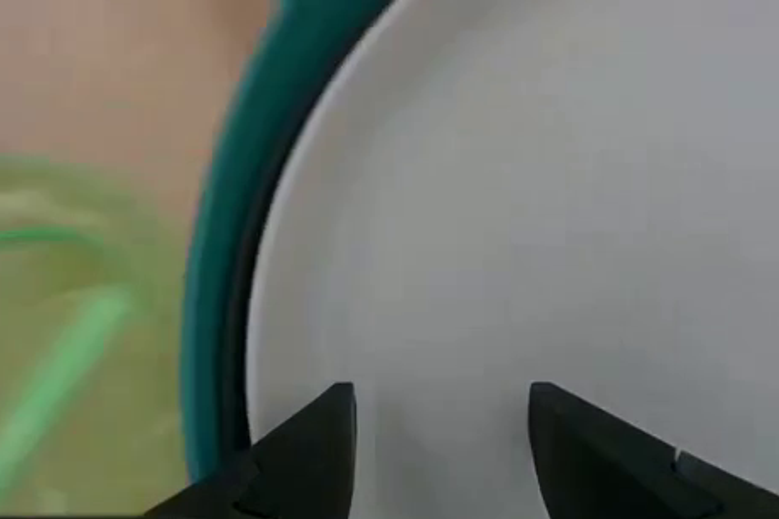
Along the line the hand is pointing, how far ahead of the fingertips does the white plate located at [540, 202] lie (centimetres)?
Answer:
~3 centimetres
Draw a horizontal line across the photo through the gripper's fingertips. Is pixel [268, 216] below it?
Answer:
No
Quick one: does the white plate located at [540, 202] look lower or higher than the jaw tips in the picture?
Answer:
Higher
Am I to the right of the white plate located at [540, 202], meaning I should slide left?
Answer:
No
